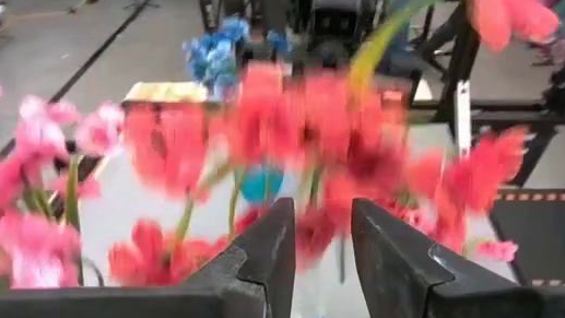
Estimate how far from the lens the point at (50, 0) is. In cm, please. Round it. Approx. 402cm.
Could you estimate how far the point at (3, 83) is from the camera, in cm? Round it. Approx. 274cm.
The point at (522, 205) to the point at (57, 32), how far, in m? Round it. Approx. 4.01m.
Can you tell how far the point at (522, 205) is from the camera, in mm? Approx. 1643mm.
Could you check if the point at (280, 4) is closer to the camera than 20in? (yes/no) No.
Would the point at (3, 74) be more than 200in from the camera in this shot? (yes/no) No.
